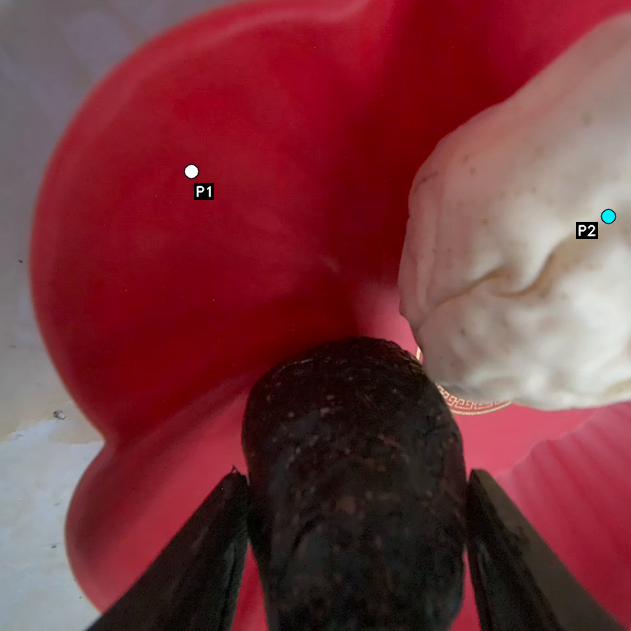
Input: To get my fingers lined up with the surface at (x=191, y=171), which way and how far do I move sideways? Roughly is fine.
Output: left by 3 centimeters
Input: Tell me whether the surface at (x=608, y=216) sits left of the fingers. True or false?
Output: false
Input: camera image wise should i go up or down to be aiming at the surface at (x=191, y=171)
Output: up
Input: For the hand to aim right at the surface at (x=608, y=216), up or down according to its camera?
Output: up
